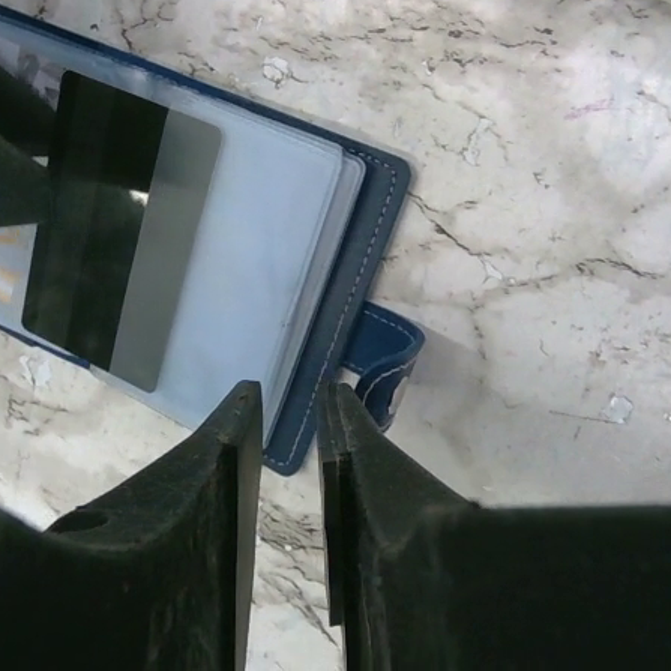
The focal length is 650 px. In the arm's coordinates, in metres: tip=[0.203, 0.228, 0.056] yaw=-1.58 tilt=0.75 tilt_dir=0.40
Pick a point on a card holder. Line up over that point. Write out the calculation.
Card holder: at (358, 340)
Spot straight below the gripper: (344, 353)
Error right in the image: about 0.004 m
Error up in the image: about 0.003 m
Image right, in the arm's axes = (cos(yaw), sin(yaw)) = (cos(-1.58), sin(-1.58)) = (-0.009, -1.000)
Image up, in the arm's axes = (-sin(yaw), cos(yaw)) = (1.000, -0.009)
Move = error right * image right + error up * image up = 0.004 * (-0.009, -1.000) + 0.003 * (1.000, -0.009) = (0.003, -0.004) m
Target = tip + move = (0.203, 0.228) + (0.003, -0.004) = (0.206, 0.224) m
Distance to move = sqrt(0.003^2 + (-0.004)^2) = 0.005 m
Lined up before moving (within 0.02 m)? 0.005 < 0.02, so yes
